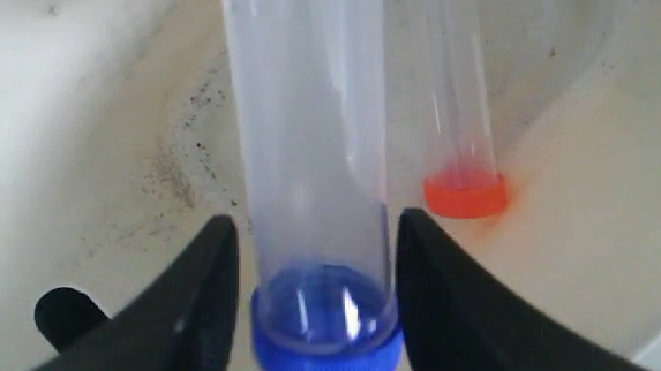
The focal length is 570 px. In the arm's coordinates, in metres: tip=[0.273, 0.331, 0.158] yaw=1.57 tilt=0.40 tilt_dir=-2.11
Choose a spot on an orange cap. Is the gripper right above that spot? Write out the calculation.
Orange cap: pixel (467, 194)
Spot straight below the gripper: (423, 125)
Error right in the picture ~ 0.023 m
Error up in the picture ~ -0.029 m
Picture right, in the arm's axes = (cos(yaw), sin(yaw)) = (cos(1.57), sin(1.57)) = (0.001, 1.000)
Picture up, in the arm's axes = (-sin(yaw), cos(yaw)) = (-1.000, 0.001)
Move = error right * picture right + error up * picture up = 0.023 * (0.001, 1.000) + (-0.029) * (-1.000, 0.001) = (0.029, 0.023) m
Goal = tip + move = (0.273, 0.331) + (0.029, 0.023) = (0.302, 0.354) m
Distance to move = sqrt(0.029**2 + 0.023**2) = 0.037 m
Lined up (within 0.02 m)? 0.037 >= 0.02, so no
